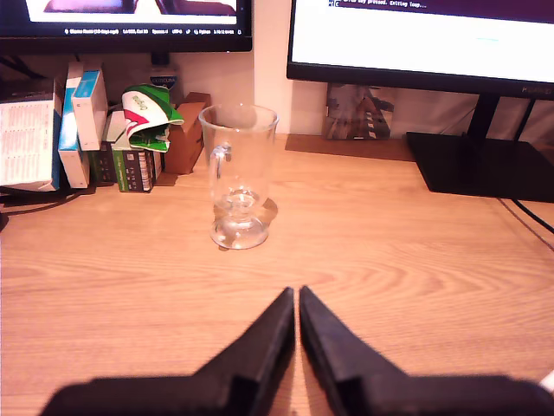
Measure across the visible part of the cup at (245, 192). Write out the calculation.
Real span ≈ 12.6 cm
Opposite edges: (237, 102), (251, 247)
Span in pixels = √((251 − 237)² + (247 − 102)²) = 146 px
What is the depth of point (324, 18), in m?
0.412
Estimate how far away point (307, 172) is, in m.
0.484
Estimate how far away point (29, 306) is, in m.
0.273
